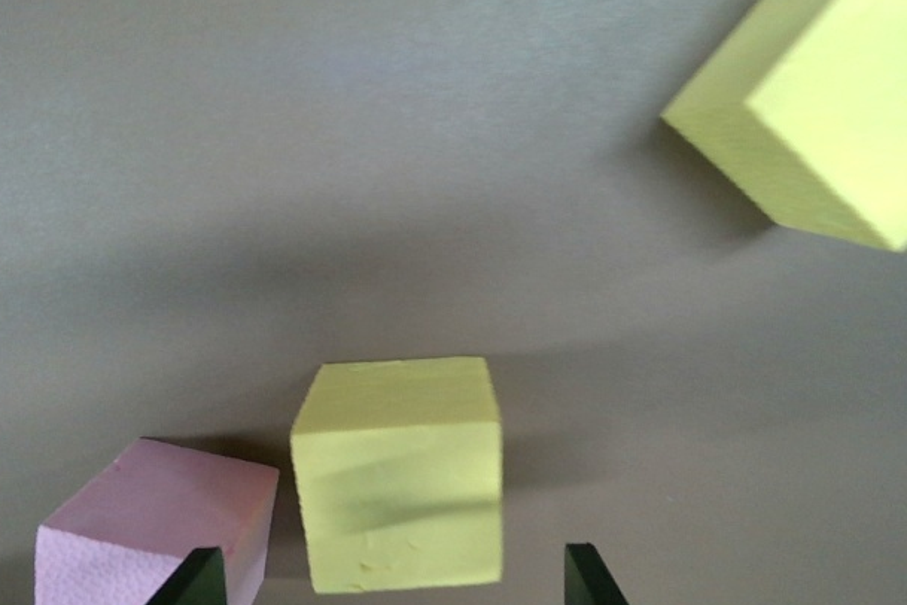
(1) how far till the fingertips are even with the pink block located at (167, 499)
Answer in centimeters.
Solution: Approximately 4.2 centimeters.
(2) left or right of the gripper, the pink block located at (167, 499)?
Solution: The pink block located at (167, 499)? left.
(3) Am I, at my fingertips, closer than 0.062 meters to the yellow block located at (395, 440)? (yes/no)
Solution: Yes.
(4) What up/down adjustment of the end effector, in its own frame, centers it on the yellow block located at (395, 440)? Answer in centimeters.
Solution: Shift 3.0 centimeters up.
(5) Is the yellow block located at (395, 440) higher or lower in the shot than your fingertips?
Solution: In the shot, the yellow block located at (395, 440) appears higher than the fingertips.
